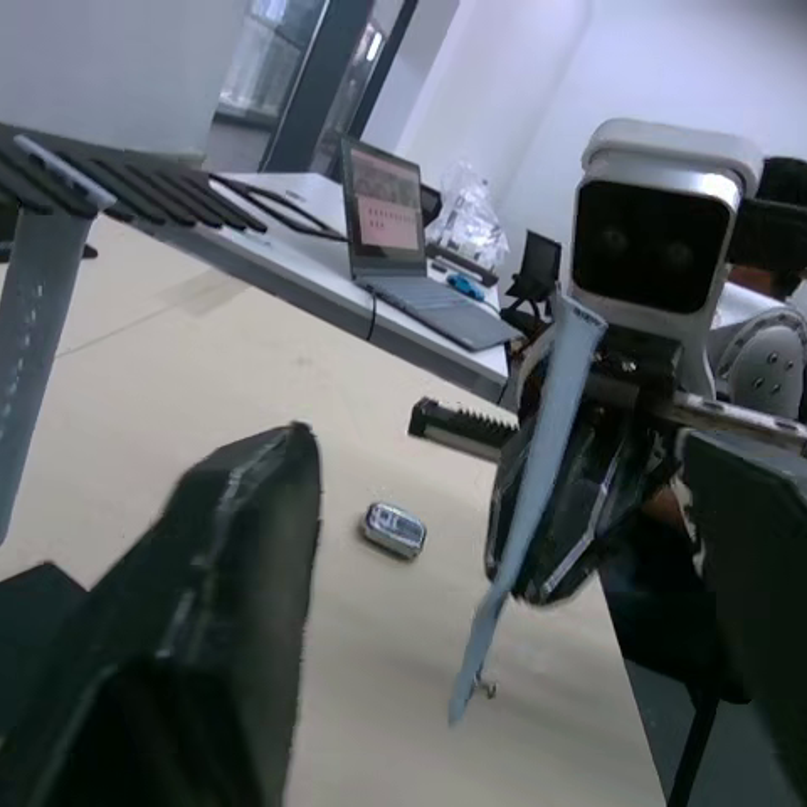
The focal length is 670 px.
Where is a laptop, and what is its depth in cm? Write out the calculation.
Position in the image: (382, 184)
Edge pixels: (341, 151), (461, 346)
Apparent span = √((461 − 341)² + (346 − 151)²) = 229 px
True span ≈ 31.8 cm
Depth = focal length × true span / apparent span = 670 × 31.8 / 229 = 93.0 cm
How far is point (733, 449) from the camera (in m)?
0.086
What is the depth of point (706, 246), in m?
0.152
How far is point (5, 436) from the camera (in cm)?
14.4
